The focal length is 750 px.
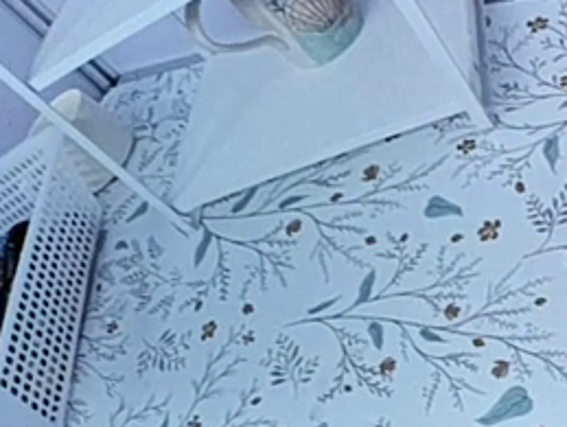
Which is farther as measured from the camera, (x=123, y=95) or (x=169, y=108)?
(x=123, y=95)

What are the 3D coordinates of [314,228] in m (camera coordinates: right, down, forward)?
(0.024, 0.012, 0.577)

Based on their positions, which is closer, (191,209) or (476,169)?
(476,169)

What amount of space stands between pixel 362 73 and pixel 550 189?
19.6cm

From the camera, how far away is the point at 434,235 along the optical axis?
1.641 ft

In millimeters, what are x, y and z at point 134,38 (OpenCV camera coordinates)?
(-188, -221, 912)

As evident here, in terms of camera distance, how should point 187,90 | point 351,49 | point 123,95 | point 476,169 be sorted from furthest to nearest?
point 123,95, point 187,90, point 351,49, point 476,169

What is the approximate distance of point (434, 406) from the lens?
0.42 m

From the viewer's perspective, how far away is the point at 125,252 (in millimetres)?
718

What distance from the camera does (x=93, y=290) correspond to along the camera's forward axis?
2.362 feet

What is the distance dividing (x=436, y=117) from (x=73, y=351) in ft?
1.27

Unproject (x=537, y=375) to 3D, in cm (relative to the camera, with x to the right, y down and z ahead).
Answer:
(14.2, 9.0, 39.3)

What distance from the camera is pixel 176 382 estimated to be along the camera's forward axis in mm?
571

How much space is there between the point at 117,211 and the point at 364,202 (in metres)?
0.32

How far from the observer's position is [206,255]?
2.095 ft

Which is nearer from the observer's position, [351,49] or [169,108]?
[351,49]

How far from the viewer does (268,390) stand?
0.51 metres

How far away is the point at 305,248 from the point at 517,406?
0.22m

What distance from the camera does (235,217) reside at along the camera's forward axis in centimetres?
64.5

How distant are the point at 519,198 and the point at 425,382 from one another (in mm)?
137

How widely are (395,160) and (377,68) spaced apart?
0.254ft

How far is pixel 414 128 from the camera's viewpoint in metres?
0.53

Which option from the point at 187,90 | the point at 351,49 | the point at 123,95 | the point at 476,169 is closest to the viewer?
the point at 476,169
